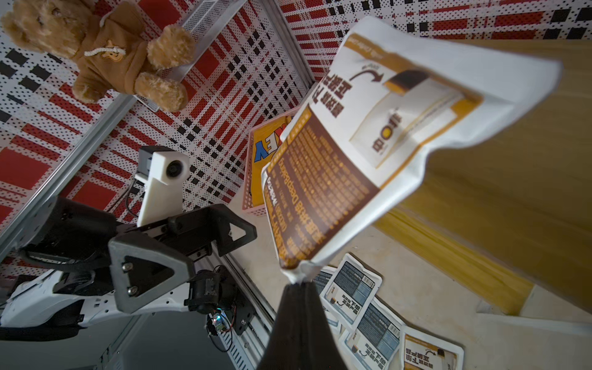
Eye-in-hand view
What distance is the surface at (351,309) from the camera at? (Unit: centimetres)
Roughly 45.0 cm from the viewpoint.

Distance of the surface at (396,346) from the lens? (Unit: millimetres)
It's 400 mm away.

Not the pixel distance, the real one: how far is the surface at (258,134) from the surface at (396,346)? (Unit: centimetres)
Straight line: 67.2 cm.

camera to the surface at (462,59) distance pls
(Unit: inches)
Close to 2.7 in.

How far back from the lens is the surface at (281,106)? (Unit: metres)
It's about 0.906 m away.

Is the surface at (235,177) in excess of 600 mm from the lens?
yes

